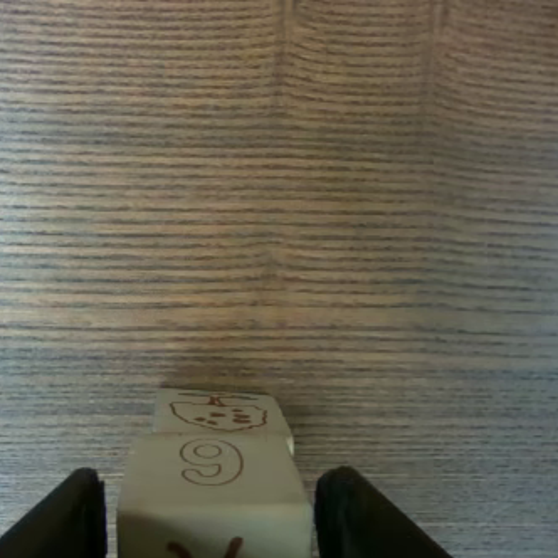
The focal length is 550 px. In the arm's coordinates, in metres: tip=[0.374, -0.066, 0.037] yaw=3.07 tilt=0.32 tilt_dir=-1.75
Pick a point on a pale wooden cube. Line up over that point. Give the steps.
Pale wooden cube: pixel (212, 505)
Spot straight below the gripper: (214, 497)
Error right in the picture ~ 0.000 m
Error up in the picture ~ 0.006 m
Picture right, in the arm's axes = (cos(yaw), sin(yaw)) = (cos(3.07), sin(3.07)) = (-0.997, 0.072)
Picture up, in the arm's axes = (-sin(yaw), cos(yaw)) = (-0.072, -0.997)
Move = error right * picture right + error up * picture up = 0.000 * (-0.997, 0.072) + 0.006 * (-0.072, -0.997) = (0.000, -0.006) m
Goal = tip + move = (0.374, -0.066) + (0.000, -0.006) = (0.374, -0.072) m
Length of the move = sqrt(0.000**2 + (-0.006)**2) = 0.006 m
Lined up to begin with (within 0.02 m)? 0.006 < 0.02, so yes
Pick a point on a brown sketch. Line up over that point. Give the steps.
Brown sketch: pixel (212, 454)
Spot straight below the gripper: (214, 497)
Error right in the picture ~ -0.001 m
Error up in the picture ~ 0.008 m
Picture right, in the arm's axes = (cos(yaw), sin(yaw)) = (cos(3.07), sin(3.07)) = (-0.997, 0.072)
Picture up, in the arm's axes = (-sin(yaw), cos(yaw)) = (-0.072, -0.997)
Move = error right * picture right + error up * picture up = -0.001 * (-0.997, 0.072) + 0.008 * (-0.072, -0.997) = (0.000, -0.008) m
Goal = tip + move = (0.374, -0.066) + (0.000, -0.008) = (0.374, -0.074) m
Length of the move = sqrt(0.000**2 + (-0.008)**2) = 0.008 m
Lined up to begin with (within 0.02 m)? 0.008 < 0.02, so yes
